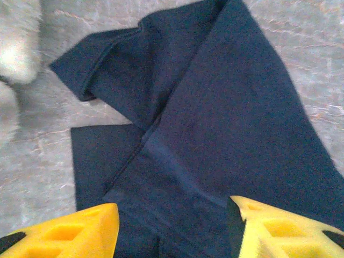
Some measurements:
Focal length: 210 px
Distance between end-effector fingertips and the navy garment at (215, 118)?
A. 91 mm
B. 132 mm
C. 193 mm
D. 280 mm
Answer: B
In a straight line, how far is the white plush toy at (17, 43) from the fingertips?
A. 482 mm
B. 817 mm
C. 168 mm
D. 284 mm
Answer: C
